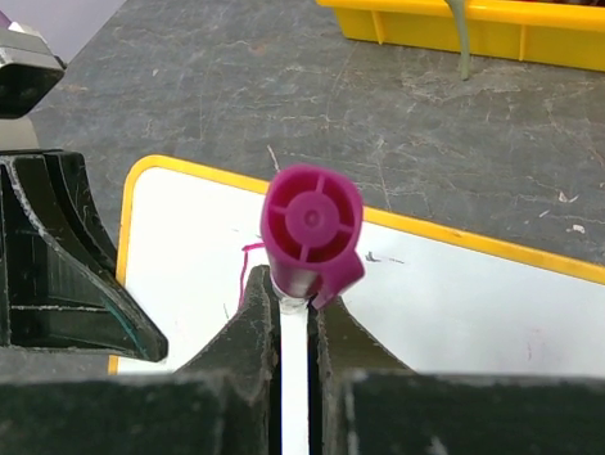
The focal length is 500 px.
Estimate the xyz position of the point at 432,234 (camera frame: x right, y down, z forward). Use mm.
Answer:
(50, 3, 192)

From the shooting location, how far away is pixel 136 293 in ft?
0.853

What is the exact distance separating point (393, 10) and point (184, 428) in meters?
0.431

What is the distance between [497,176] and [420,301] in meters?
0.204

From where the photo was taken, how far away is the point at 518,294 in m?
0.183

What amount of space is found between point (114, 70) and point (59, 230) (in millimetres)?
396

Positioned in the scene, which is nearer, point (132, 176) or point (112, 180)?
point (132, 176)

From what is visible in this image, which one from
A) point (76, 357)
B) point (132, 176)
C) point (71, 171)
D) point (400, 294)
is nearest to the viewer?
point (400, 294)

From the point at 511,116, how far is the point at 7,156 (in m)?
0.343

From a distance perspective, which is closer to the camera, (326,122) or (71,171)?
(71,171)

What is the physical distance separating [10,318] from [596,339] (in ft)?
0.860

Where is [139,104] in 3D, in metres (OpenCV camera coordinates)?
(-0.176, -0.133, 0.540)

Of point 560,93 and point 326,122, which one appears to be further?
point 326,122

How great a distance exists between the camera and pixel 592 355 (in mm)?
174

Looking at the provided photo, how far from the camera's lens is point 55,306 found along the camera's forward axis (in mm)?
257

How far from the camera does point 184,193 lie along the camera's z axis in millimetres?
240

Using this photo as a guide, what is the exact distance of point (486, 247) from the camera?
0.183 m

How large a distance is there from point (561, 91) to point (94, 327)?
1.203 feet

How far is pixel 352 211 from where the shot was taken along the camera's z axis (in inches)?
2.53

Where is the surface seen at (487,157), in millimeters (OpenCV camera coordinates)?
(139, -53, 376)

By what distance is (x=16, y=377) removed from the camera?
0.412 m

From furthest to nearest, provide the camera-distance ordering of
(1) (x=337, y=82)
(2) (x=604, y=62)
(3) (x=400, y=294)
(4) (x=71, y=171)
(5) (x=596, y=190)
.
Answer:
(1) (x=337, y=82) > (2) (x=604, y=62) > (5) (x=596, y=190) > (4) (x=71, y=171) > (3) (x=400, y=294)

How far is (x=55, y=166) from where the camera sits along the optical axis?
0.268 meters
